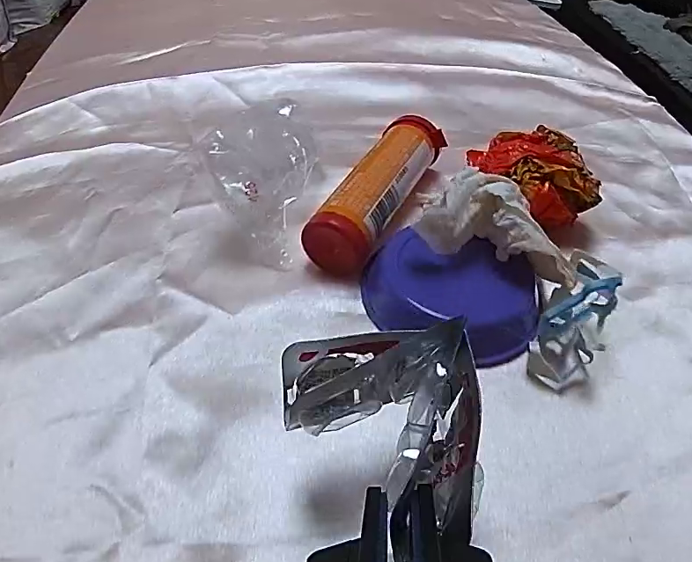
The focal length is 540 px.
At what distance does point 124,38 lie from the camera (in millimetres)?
427

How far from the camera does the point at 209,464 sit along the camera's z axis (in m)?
0.164

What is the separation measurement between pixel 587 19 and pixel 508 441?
1.511 m

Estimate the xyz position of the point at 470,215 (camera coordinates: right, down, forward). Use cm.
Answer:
(4.6, -2.5, 19.8)

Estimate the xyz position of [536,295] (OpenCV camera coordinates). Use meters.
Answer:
(0.075, 0.004, 0.206)

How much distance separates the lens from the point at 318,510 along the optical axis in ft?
0.508

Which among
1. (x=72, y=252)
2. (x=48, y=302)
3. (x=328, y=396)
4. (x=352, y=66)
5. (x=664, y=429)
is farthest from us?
(x=352, y=66)

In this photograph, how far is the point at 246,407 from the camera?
180mm

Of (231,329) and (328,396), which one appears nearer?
(328,396)

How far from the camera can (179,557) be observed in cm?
14.2

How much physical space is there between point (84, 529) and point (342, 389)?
9.7 cm

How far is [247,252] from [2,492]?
14.0cm

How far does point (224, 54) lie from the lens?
0.385 meters

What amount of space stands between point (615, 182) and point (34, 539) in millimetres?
336

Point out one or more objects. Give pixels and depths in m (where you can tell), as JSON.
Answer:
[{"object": "purple bowl", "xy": [453, 307]}, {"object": "foil wrapper", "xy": [392, 390], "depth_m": 0.134}]

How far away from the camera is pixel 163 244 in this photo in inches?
9.31

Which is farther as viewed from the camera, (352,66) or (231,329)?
(352,66)

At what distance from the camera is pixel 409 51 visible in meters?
0.398
